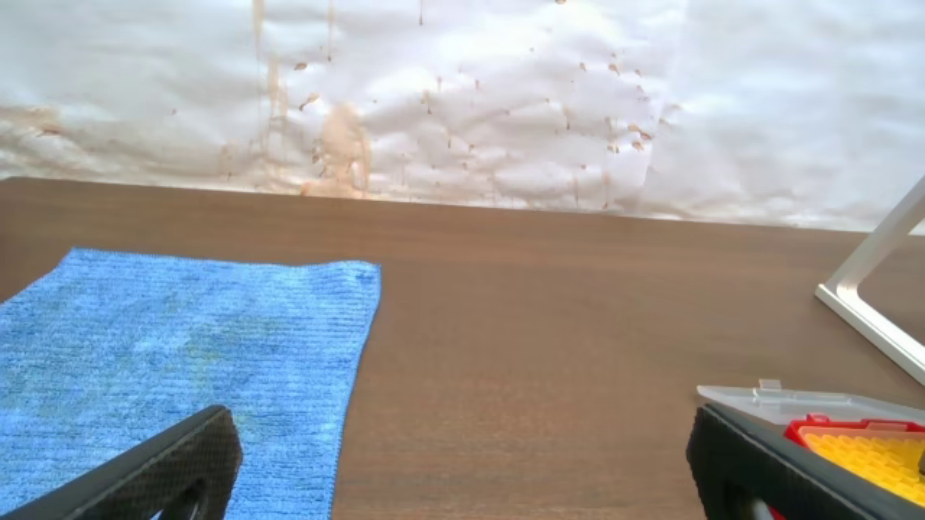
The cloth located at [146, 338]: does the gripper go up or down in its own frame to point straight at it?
down

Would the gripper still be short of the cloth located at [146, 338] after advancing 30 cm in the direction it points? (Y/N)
N

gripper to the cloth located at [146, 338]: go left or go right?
left

